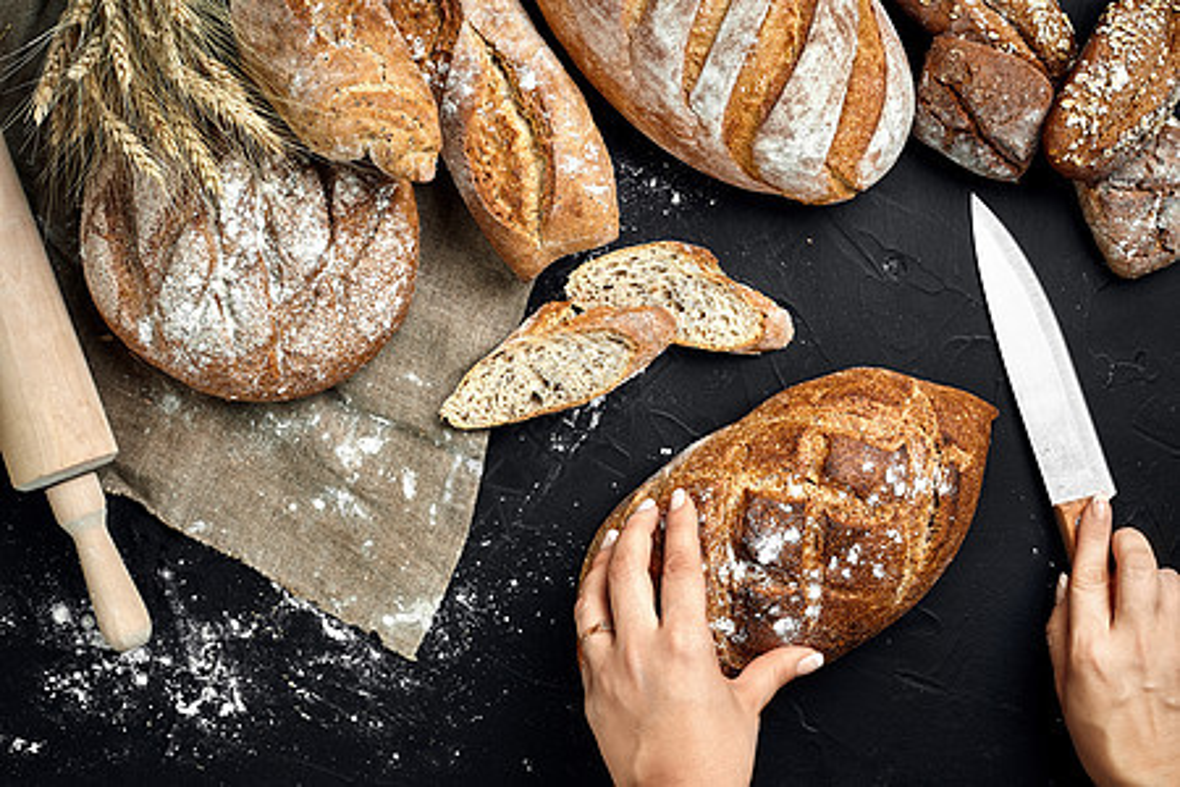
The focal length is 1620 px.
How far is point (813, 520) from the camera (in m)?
0.85
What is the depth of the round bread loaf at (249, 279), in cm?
84.1
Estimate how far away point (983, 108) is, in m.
0.91
